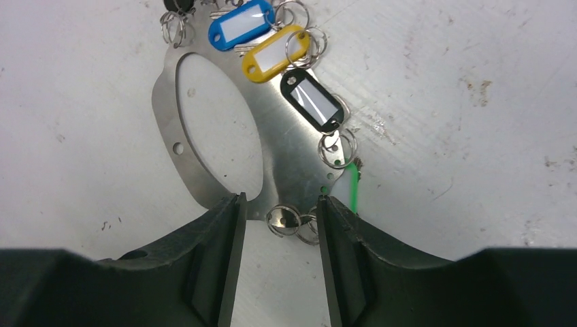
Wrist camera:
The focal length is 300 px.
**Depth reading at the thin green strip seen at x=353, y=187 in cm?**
Along the camera's viewing axis, the thin green strip seen at x=353, y=187 is 19.1 centimetres out.

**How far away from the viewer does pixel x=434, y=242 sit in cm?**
From the viewpoint of this photo, pixel x=434, y=242 is 18.1 centimetres away.

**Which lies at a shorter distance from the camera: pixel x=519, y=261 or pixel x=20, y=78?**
The nearer to the camera, of pixel x=519, y=261 and pixel x=20, y=78, is pixel x=519, y=261.

